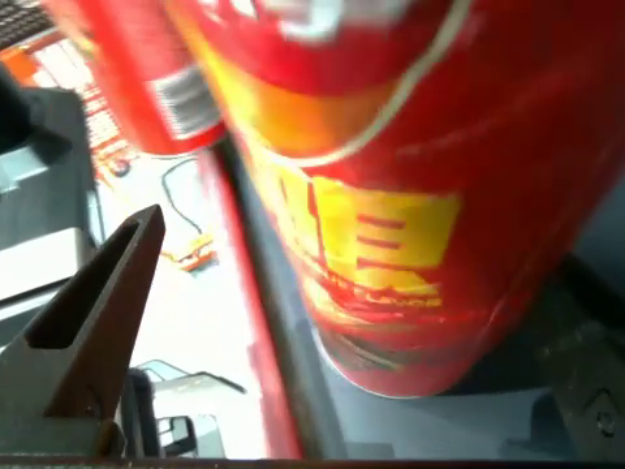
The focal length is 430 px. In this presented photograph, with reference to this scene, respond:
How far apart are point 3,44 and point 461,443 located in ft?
2.370

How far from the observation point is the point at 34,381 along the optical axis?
68 millimetres

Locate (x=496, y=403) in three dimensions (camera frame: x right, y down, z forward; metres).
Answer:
(0.071, 0.065, 0.165)

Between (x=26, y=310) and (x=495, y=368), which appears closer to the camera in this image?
(x=495, y=368)

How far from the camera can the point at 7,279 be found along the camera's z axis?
0.348m

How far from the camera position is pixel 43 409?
0.210 feet

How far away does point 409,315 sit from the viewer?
92mm

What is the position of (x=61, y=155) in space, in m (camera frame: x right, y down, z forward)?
(-0.250, -0.079, 0.414)

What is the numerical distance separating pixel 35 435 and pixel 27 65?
0.716 meters

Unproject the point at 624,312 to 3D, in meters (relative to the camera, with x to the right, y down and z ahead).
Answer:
(0.062, 0.015, 0.085)

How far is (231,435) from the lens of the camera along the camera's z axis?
0.791 meters

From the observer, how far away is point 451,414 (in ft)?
0.542

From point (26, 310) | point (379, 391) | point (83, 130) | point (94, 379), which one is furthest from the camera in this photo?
point (83, 130)

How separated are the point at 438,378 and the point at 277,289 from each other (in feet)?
0.273

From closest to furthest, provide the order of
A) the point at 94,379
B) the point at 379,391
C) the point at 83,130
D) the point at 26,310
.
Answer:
1. the point at 94,379
2. the point at 379,391
3. the point at 26,310
4. the point at 83,130

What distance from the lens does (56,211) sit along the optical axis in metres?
0.381

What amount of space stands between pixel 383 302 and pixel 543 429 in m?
0.116

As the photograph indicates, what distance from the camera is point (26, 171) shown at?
1.323ft

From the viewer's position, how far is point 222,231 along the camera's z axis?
0.708ft

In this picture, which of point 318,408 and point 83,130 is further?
point 83,130

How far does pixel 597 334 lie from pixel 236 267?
15.3 centimetres

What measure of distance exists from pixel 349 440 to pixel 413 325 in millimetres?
91

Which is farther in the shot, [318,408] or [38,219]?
[38,219]
